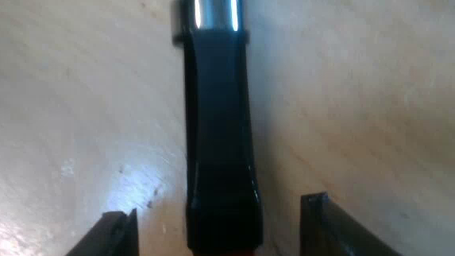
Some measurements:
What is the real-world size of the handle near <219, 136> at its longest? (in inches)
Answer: approximately 2.8 inches
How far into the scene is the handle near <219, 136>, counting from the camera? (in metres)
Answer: approximately 0.156 metres
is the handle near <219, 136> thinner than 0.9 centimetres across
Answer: no
